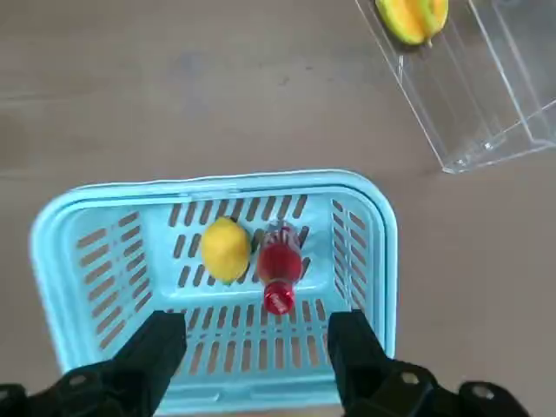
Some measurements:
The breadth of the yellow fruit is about 7.6 centimeters.
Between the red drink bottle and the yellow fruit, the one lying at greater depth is the yellow fruit.
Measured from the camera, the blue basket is 28.0 centimeters away.
